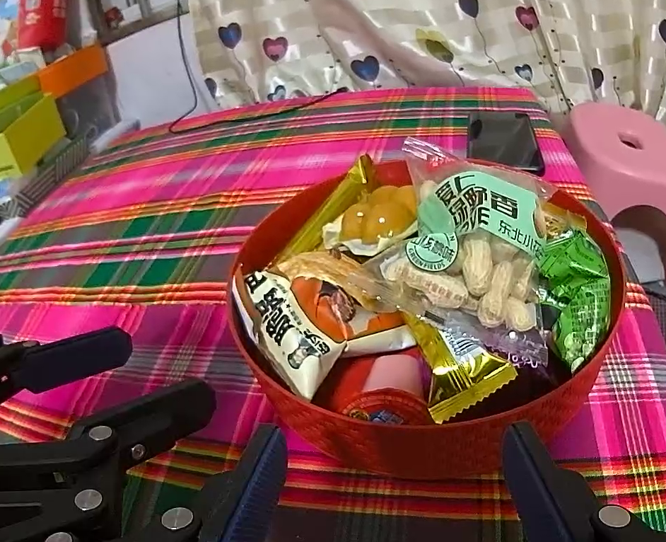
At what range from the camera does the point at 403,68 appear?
26.67 inches

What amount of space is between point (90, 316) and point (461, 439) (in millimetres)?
320

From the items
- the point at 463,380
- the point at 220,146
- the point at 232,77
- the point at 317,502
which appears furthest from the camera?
the point at 232,77

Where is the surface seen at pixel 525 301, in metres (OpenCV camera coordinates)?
(0.082, 0.012, 0.173)

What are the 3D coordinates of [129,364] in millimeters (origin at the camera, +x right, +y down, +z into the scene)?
(-147, 62, 281)

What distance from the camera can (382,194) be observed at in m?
0.262

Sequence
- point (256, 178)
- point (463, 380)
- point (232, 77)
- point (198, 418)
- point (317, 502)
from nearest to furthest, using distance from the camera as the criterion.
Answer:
point (198, 418)
point (463, 380)
point (317, 502)
point (256, 178)
point (232, 77)

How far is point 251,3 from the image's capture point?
2.206 ft

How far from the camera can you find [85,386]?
0.894ft

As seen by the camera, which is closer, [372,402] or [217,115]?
[372,402]

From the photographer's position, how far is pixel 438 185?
0.634 ft

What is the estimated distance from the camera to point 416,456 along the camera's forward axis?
0.162m

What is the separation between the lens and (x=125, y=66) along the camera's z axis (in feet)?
2.814

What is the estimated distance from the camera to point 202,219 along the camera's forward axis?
41.7 cm

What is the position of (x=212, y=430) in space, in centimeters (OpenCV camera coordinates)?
(-7.0, 8.7, 22.7)

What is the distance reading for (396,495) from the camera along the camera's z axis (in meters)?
0.178

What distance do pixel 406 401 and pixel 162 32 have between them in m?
0.943

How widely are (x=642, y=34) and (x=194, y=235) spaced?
0.756 m

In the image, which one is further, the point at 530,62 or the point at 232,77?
the point at 232,77

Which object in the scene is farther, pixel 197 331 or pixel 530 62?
pixel 530 62

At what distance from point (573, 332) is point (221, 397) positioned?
7.62 inches

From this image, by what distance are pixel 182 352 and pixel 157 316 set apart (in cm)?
5.1

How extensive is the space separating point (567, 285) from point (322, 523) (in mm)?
157
